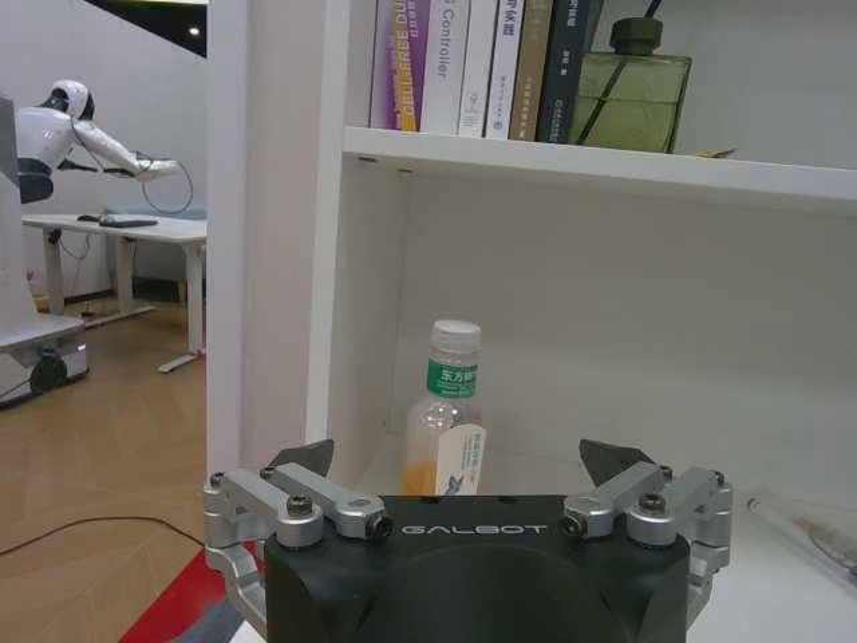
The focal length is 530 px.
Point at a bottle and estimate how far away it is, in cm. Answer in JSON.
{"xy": [445, 436], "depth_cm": 42.1}
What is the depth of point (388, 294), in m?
0.590
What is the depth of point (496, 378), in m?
0.650
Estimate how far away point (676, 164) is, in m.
0.346
